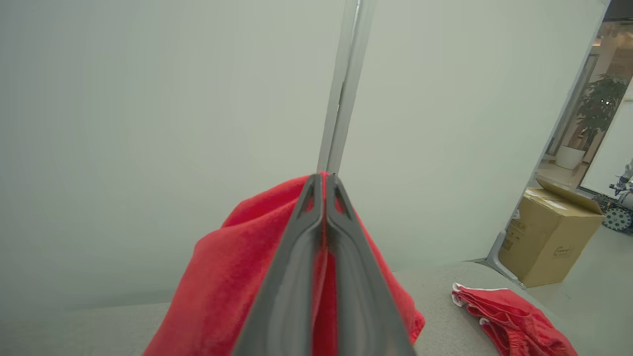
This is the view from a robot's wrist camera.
depth from camera for the spot at pixel column 225, row 66
In inches, please. Leave out the unit.
Answer: 14.2
the depth at the spot at pixel column 53, row 173? In inches, please. Leave out the unit.
Answer: 13.0
Compared with the spot at pixel column 60, row 219, is the spot at pixel column 74, row 39 farther from the camera?
Answer: No.
How far do you reckon the spot at pixel column 53, row 173 is from the spot at pixel column 60, row 219? In inches, please. Leave out the unit.
Answer: 3.3
Which is closer to the camera if you compare the spot at pixel column 207, row 211 and the spot at pixel column 546, row 232?
Answer: spot at pixel column 207, row 211
